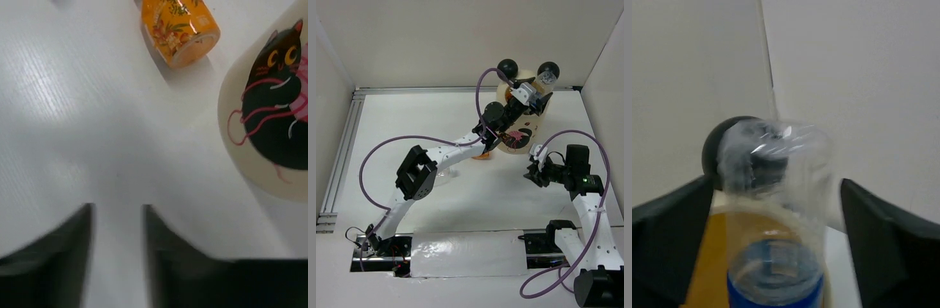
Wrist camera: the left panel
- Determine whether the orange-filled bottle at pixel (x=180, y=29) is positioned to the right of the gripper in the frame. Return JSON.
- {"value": true}
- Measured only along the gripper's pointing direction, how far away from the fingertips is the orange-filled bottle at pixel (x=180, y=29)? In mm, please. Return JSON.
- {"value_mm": 215}
